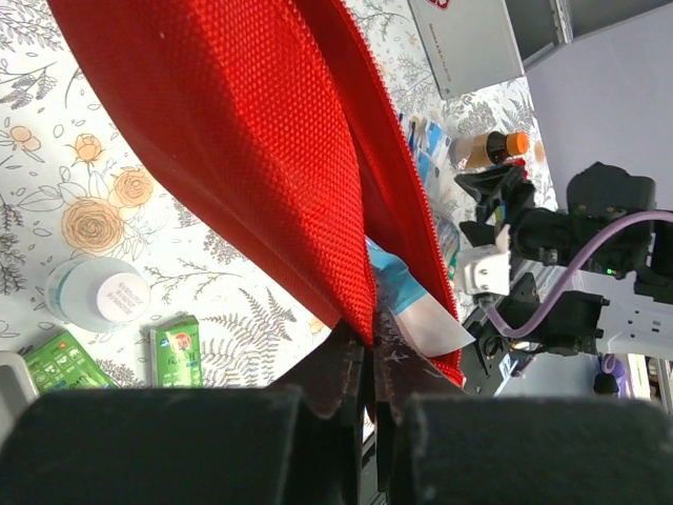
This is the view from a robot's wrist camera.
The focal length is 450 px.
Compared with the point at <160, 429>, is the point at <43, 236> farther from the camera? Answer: Yes.
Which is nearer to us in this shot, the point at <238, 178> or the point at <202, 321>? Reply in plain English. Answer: Of the point at <238, 178> and the point at <202, 321>, nearest the camera position is the point at <238, 178>.
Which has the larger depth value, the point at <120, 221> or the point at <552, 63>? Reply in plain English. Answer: Of the point at <120, 221> and the point at <552, 63>, the camera is farther from the point at <552, 63>.
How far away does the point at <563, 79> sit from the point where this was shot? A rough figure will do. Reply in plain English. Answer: Along the camera's viewing axis, the point at <563, 79> is 742 millimetres out.
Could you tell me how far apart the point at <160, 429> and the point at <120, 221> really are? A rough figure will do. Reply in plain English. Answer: The Euclidean distance from the point at <160, 429> to the point at <120, 221> measures 353 millimetres.
